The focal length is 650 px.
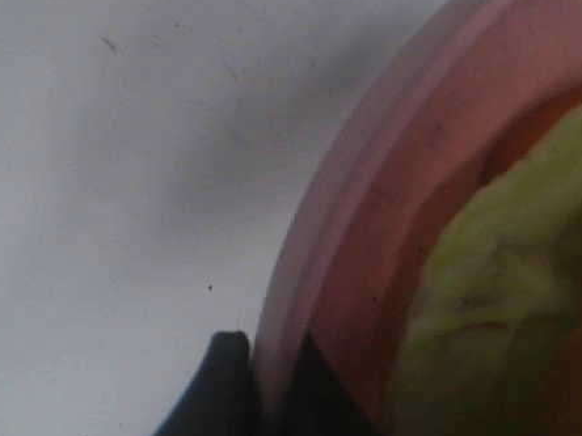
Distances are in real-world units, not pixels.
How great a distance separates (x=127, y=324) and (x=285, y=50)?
12.0 cm

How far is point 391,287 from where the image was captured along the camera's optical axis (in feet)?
0.42

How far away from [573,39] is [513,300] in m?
0.05

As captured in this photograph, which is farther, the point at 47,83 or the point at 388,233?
the point at 47,83

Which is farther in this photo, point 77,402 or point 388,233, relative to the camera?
point 77,402

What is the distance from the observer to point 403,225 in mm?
126

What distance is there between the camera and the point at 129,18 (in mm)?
222

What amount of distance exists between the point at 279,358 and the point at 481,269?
46mm

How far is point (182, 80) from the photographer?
23.4cm

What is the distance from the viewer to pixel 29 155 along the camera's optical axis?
217 millimetres

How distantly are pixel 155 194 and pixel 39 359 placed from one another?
0.07 meters

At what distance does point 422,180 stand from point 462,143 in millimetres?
10

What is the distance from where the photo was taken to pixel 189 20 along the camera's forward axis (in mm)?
231

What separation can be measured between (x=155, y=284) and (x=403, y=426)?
0.14 meters

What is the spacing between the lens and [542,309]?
0.12 m

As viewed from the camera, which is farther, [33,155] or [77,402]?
[77,402]

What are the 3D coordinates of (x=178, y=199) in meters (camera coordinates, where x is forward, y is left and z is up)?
(0.243, 0.042, 0.007)

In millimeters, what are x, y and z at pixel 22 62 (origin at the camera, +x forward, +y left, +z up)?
(210, 88, 51)

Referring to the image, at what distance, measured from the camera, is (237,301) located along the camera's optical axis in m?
0.26

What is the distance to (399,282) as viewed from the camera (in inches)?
5.05

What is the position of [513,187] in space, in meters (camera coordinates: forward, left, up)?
(0.127, -0.042, 0.006)

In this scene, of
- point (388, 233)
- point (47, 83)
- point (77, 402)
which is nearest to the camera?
point (388, 233)

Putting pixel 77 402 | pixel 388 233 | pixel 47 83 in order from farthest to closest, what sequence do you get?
pixel 77 402 → pixel 47 83 → pixel 388 233
